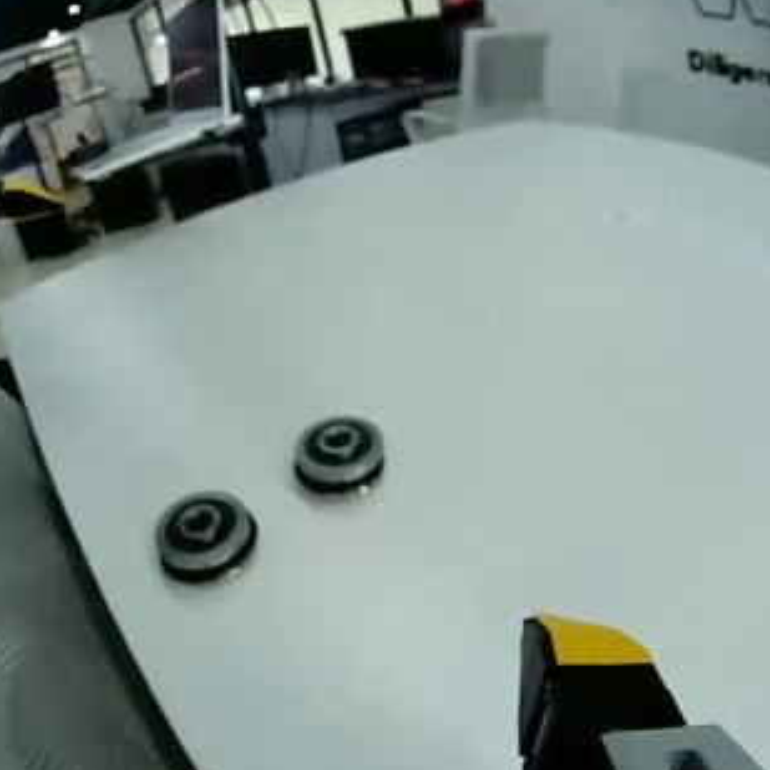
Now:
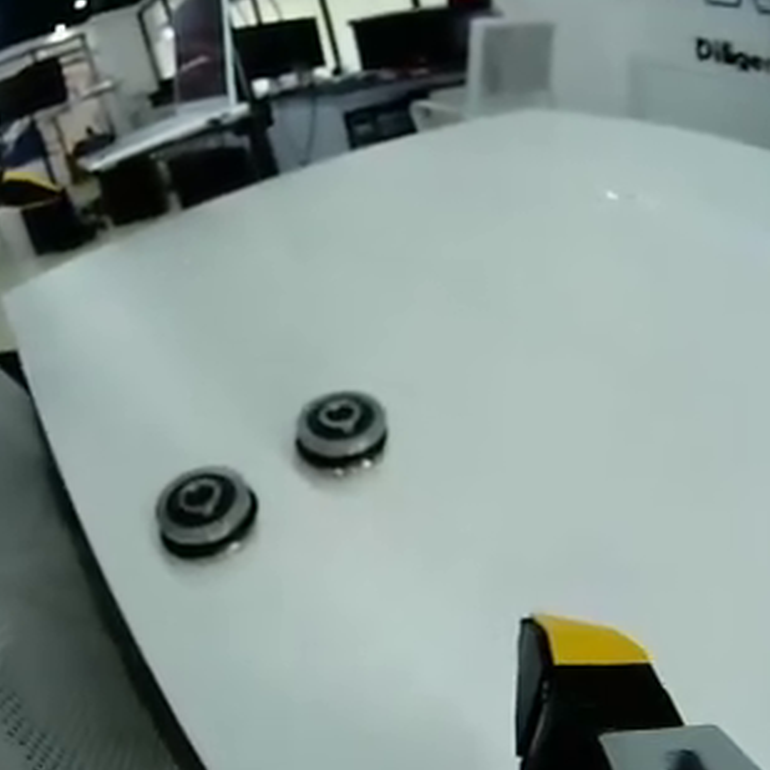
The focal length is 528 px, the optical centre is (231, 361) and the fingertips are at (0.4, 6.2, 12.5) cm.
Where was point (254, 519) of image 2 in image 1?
[253, 545]
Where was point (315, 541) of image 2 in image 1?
[314, 566]
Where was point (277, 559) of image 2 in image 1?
[277, 583]
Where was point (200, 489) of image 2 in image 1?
[200, 515]
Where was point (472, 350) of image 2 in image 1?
[468, 371]
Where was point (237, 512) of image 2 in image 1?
[238, 537]
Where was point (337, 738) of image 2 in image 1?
[337, 755]
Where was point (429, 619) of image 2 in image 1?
[427, 639]
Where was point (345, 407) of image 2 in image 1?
[343, 433]
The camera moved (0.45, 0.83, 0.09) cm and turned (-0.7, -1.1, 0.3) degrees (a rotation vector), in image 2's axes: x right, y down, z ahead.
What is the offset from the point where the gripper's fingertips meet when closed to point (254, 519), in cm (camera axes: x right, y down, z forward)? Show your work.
Same point in image 1: (253, 545)
Lens distortion: too large to triangulate
Depth: about 21.2 cm
Right of the camera: about 0.9 cm
Down from the camera: about 6.6 cm
Offset = (right, down, depth) - fingertips = (0.9, 6.6, 21.2) - (0.4, 6.2, 12.5) = (0.5, 0.4, 8.7) cm
Would closing now pinch that exact spot? no
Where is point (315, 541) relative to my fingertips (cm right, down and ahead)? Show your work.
Same point in image 1: (314, 566)
Lens distortion: too large to triangulate
Depth: about 20.5 cm
Right of the camera: about 3.4 cm
Down from the camera: about 7.4 cm
Offset = (right, down, depth) - fingertips = (3.4, 7.4, 20.5) - (0.4, 6.2, 12.5) = (3.0, 1.2, 8.0) cm
Would closing now pinch that exact spot? no
